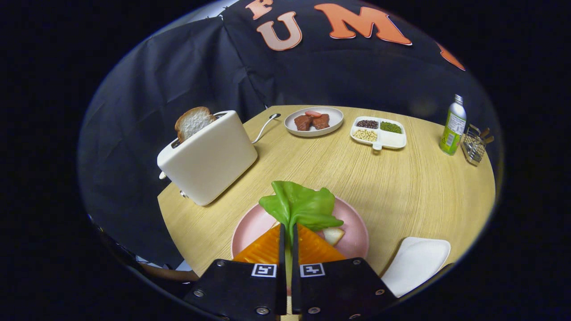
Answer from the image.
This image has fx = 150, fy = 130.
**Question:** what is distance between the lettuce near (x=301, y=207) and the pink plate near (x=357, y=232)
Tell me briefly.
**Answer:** About 9.9cm apart.

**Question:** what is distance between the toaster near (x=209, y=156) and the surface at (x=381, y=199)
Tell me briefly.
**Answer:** About 34.2cm apart.

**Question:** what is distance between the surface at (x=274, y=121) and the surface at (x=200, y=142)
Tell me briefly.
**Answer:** About 40.9cm apart.

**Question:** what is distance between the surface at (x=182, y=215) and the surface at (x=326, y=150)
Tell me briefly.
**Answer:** About 43.9cm apart.

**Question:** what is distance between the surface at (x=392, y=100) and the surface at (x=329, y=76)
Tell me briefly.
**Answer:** About 33.1cm apart.

